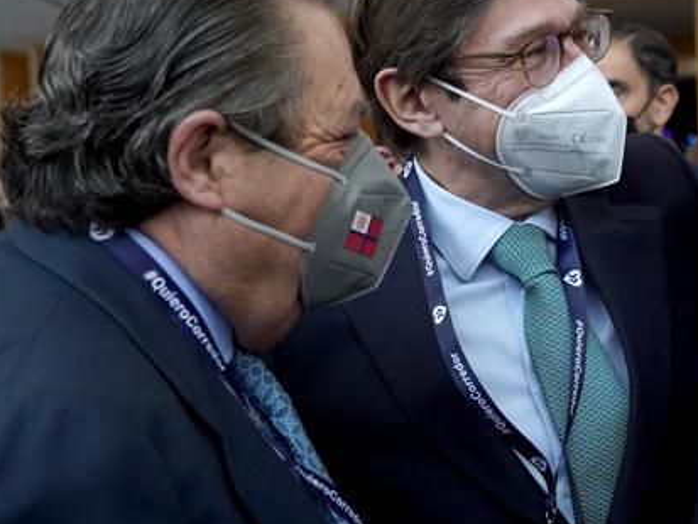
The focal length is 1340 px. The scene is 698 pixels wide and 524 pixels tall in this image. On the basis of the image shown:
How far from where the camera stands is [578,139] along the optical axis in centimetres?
196

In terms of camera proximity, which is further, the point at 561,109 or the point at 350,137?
the point at 561,109

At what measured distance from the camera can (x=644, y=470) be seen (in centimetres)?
183

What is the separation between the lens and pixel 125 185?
1.45m

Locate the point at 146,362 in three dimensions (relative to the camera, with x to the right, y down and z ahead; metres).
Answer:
(-0.18, 0.09, 1.29)

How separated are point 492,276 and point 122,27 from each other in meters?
0.73

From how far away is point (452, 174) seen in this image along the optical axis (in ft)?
6.71

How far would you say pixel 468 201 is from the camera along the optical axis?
79.5 inches

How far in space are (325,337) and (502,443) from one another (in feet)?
0.99

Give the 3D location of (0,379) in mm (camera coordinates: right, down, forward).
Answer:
(-291, 102, 1200)

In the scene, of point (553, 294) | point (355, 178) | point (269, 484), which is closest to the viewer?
point (269, 484)

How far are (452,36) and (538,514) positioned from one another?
0.70 m

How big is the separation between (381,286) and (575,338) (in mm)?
288

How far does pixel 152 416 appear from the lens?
1.24 m

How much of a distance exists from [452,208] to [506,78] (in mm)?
207

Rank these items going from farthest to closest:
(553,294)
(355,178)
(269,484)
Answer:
(553,294) > (355,178) > (269,484)

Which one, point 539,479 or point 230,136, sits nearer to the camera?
point 230,136

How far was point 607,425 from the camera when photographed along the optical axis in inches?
73.0

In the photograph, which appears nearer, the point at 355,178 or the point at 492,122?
the point at 355,178

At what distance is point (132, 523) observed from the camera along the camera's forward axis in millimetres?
1164

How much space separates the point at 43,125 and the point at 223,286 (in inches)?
9.8

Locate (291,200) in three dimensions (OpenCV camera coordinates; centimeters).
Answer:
(-6, -7, 152)

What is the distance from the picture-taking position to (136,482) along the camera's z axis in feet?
3.86
